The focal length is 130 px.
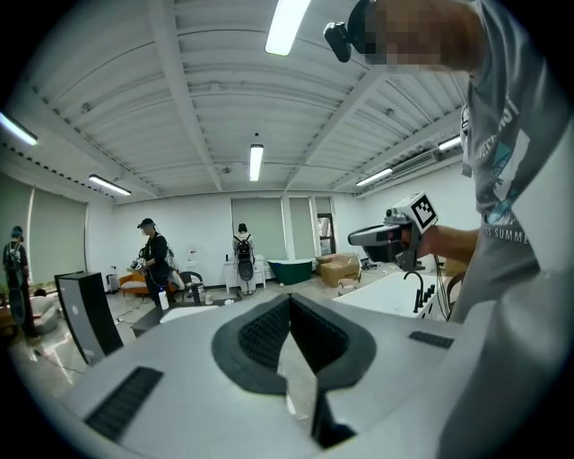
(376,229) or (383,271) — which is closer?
(376,229)

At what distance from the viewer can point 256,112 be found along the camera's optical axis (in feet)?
4.577

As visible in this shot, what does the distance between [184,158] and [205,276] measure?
2882 mm

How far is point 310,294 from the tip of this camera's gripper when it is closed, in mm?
2851

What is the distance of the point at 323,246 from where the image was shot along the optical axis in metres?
4.650

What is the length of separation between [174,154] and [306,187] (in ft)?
11.267

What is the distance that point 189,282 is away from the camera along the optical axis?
252.7 cm

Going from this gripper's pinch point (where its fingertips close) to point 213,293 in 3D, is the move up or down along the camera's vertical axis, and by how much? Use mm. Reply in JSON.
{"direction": "down", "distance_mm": 1544}

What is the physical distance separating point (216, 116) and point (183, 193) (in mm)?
2636

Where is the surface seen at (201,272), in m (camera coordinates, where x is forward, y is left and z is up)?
(3.194, 2.295, -1.179)

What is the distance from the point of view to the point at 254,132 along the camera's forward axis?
1753 mm

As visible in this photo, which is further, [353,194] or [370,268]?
[353,194]

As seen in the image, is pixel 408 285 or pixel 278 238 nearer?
pixel 408 285

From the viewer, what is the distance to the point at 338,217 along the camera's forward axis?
14.891ft

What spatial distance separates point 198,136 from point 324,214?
13.458 feet

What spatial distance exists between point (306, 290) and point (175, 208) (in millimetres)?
4061

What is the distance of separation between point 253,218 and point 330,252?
2.957 m

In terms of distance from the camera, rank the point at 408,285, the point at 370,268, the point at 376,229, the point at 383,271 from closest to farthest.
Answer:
the point at 376,229, the point at 408,285, the point at 383,271, the point at 370,268

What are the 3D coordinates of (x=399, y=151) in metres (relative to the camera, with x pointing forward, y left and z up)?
(2.034, -2.256, 1.552)

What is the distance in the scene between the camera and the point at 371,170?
3157mm

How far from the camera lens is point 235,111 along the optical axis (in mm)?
1316

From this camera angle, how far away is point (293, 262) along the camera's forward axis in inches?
145.86

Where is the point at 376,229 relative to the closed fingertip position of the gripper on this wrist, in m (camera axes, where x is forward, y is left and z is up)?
(0.137, -0.174, 0.050)

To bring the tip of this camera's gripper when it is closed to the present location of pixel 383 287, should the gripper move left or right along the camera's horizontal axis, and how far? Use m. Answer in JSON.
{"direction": "right", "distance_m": 1.122}

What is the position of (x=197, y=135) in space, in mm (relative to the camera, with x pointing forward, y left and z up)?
(1426, 1205, 1253)

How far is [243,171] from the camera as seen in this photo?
294.5 centimetres

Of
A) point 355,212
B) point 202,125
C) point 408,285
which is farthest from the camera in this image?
point 355,212
